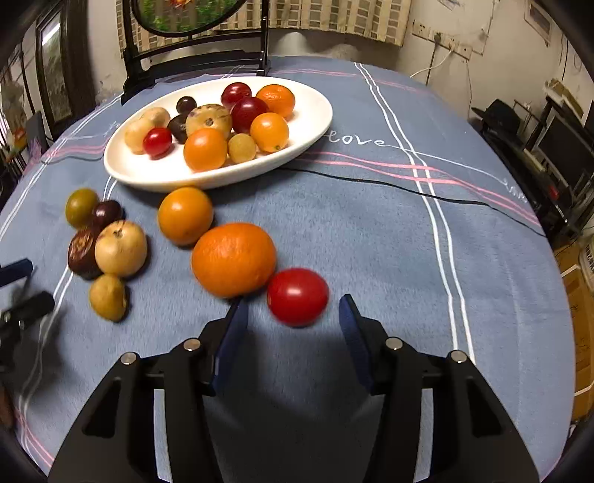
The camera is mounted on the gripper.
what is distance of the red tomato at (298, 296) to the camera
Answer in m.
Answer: 0.104 meters
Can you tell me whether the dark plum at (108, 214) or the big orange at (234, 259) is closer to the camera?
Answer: the big orange
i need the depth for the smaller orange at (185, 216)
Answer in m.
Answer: 0.125 meters
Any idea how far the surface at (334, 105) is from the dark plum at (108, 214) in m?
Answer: 0.300 meters
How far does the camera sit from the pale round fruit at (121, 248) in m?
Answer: 0.112 meters
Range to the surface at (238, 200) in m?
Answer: 0.168 meters
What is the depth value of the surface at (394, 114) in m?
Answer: 0.271 meters
